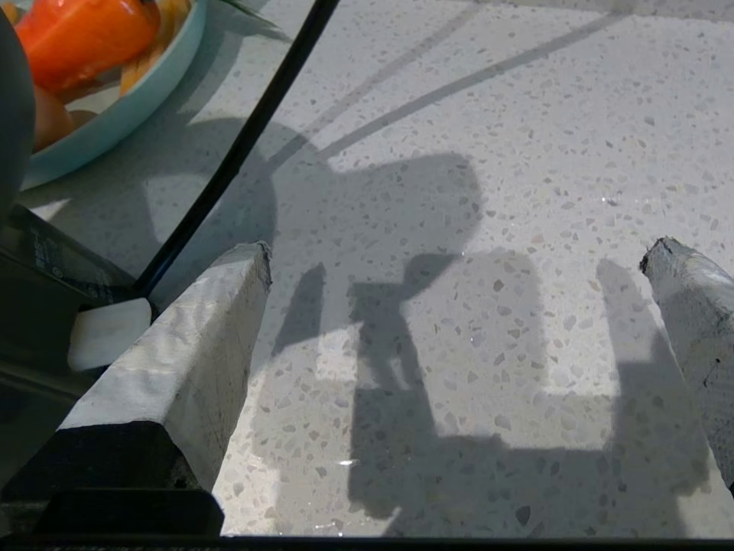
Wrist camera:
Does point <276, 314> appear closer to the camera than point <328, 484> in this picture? No.
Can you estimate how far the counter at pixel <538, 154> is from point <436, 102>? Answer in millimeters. 57
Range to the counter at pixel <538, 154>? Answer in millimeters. 203
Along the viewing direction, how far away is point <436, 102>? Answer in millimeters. 231
